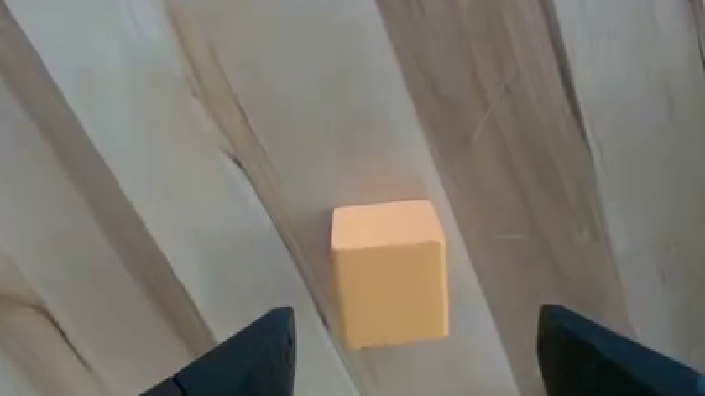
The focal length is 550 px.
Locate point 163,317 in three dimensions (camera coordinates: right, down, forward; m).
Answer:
(-0.063, 0.040, 0.182)

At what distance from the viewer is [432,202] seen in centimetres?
16.7

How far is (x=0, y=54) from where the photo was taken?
0.153 metres

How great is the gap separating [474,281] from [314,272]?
2.06 inches

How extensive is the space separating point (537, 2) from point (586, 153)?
4.6 cm

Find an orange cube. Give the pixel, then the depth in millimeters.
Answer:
[388, 272], 138 millimeters

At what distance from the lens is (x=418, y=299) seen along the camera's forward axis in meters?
0.140

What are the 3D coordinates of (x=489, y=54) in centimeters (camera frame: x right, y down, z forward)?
(3.8, -4.0, 15.3)

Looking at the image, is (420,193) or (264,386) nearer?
(264,386)

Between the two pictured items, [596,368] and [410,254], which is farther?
[410,254]

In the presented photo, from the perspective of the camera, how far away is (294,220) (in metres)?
0.170

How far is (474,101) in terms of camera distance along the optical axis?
157 mm

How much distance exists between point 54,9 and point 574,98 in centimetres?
14.4

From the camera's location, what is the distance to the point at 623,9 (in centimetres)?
14.8

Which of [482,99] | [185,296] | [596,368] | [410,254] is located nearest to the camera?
[596,368]

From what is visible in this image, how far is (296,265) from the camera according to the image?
0.175 m

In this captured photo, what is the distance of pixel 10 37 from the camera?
0.152 metres

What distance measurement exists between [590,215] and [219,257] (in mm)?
118
